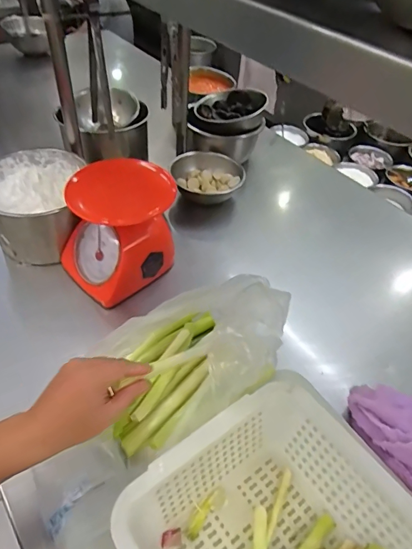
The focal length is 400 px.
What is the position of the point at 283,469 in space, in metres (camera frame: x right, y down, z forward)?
(0.090, 0.227, 0.469)

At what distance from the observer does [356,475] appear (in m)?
0.407

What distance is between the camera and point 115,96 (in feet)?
2.863

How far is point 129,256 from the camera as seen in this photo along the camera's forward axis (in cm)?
65.8

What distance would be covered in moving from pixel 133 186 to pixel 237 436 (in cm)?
39.2

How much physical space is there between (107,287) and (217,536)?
379mm

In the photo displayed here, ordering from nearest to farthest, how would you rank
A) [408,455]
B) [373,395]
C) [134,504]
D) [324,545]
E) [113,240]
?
1. [134,504]
2. [324,545]
3. [408,455]
4. [373,395]
5. [113,240]

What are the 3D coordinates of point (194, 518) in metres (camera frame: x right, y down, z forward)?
(-0.012, 0.260, 0.429)

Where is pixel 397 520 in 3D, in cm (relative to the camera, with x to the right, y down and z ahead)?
(18.2, 23.4, 38.3)

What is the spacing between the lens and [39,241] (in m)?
0.681

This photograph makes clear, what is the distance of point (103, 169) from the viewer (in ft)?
2.116

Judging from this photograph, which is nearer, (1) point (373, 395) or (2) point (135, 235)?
(1) point (373, 395)

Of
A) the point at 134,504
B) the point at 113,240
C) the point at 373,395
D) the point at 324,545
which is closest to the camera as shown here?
the point at 134,504

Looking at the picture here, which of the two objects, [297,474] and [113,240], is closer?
[297,474]

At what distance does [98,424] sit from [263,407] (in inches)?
6.86

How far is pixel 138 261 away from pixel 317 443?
38.5cm

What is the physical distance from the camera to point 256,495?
45.4 centimetres

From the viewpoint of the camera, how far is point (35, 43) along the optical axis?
55.94 inches

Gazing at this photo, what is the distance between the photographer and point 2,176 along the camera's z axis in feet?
2.434

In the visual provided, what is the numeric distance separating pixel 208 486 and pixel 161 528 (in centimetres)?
6.3

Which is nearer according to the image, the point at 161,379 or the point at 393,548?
the point at 393,548

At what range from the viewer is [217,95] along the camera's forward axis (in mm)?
1007

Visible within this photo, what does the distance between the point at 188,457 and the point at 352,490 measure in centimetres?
17.9
